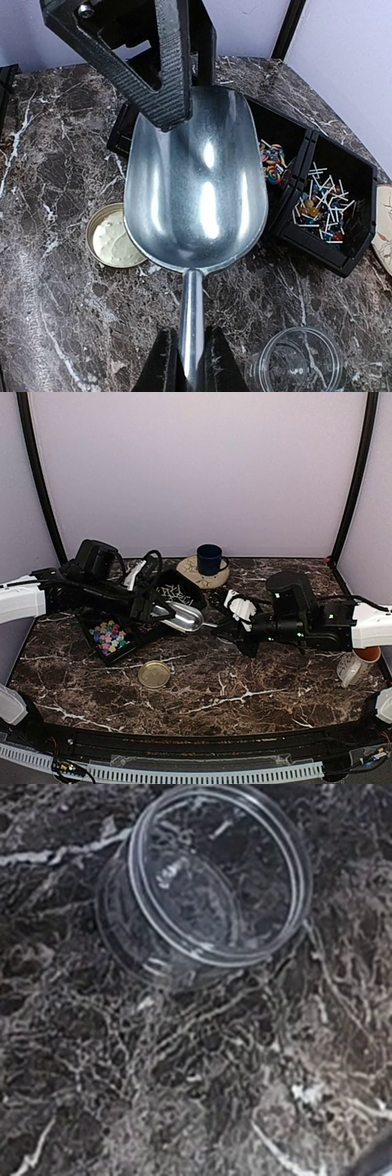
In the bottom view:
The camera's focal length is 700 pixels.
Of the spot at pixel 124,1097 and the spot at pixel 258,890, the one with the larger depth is the spot at pixel 258,890.
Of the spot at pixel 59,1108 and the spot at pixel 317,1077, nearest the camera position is the spot at pixel 59,1108.
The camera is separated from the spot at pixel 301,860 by 31.6 cm.
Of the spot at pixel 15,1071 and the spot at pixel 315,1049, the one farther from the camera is the spot at pixel 315,1049.
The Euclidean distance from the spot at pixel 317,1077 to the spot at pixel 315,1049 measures 1.5 cm.
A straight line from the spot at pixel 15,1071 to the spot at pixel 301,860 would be 15.8 cm long.
